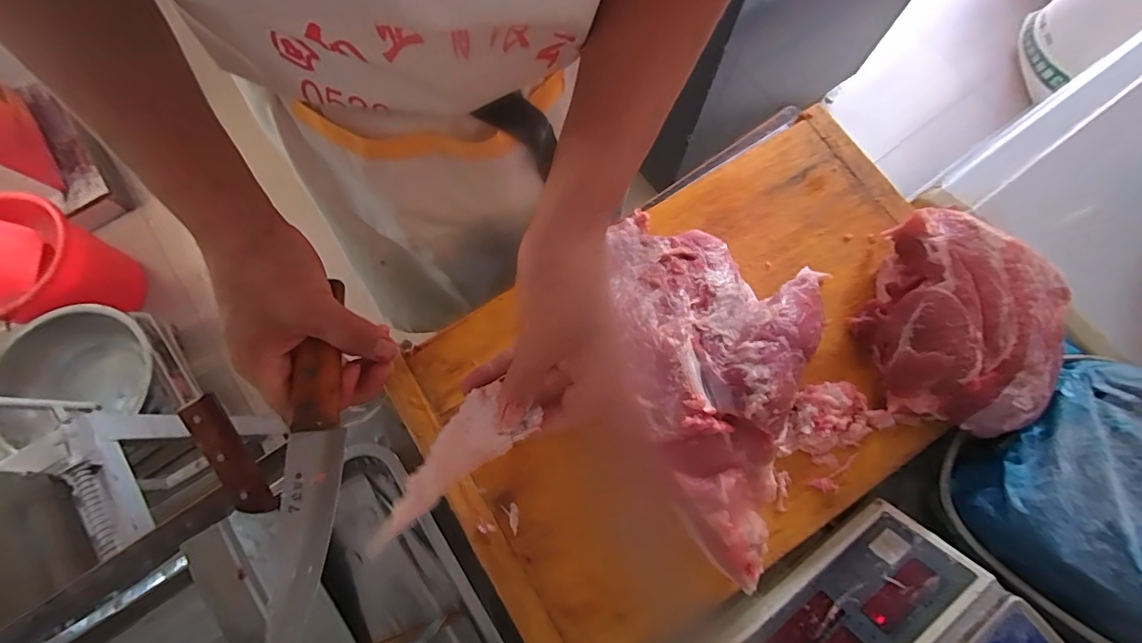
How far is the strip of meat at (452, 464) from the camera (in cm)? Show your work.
Edges: (366, 548), (541, 409)
Physical size ≈ 15.3 cm
Size in the image = sqrt((541 - 366)^2 + (548 - 409)^2) = 223 px
Focal length ≈ 490 px
Depth = focal length * physical size / size in the image = 490 * 15.3 / 223 = 33.6 cm
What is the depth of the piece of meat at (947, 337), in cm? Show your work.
Edges: (851, 319), (1057, 381)
Physical size ≈ 20.3 cm
Size in the image = sqrt((1057 - 851)^2 + (381 - 319)^2) = 215 px
Depth = focal length * physical size / size in the image = 490 * 20.3 / 215 = 46.3 cm
